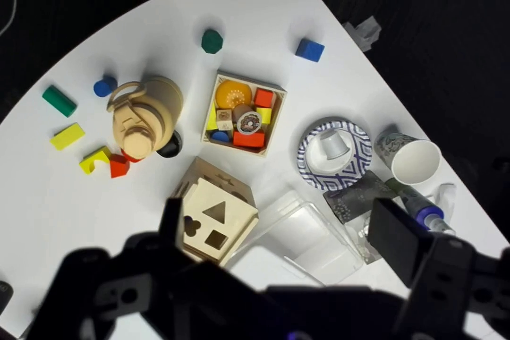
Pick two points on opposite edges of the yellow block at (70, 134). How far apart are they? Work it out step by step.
True size ~ 6.5 cm
Edges: (53, 145), (80, 128)
Size in the image = sqrt((80 - 53)**2 + (145 - 128)**2) = 32 px
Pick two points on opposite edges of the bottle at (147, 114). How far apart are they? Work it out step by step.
True size ~ 10.6 cm
Edges: (139, 82), (157, 150)
Size in the image = sqrt((157 - 139)**2 + (150 - 82)**2) = 70 px
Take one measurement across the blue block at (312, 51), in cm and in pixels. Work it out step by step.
True size ~ 4.5 cm
Edges: (298, 46), (321, 54)
Size in the image = sqrt((321 - 298)**2 + (54 - 46)**2) = 24 px
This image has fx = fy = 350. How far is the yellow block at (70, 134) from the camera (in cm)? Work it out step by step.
Depth = focal length * true size / size in the image = 350 * 6.5 / 32 = 71.1 cm
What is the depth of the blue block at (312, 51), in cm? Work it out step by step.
Depth = focal length * true size / size in the image = 350 * 4.5 / 24 = 65.6 cm
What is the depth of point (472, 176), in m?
1.604
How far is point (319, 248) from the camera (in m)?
0.809
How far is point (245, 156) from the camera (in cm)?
74.3
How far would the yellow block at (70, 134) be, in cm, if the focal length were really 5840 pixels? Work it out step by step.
Depth = focal length * true size / size in the image = 5840 * 6.5 / 32 = 1186.2 cm
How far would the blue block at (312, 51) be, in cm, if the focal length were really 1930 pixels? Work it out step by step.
Depth = focal length * true size / size in the image = 1930 * 4.5 / 24 = 361.9 cm
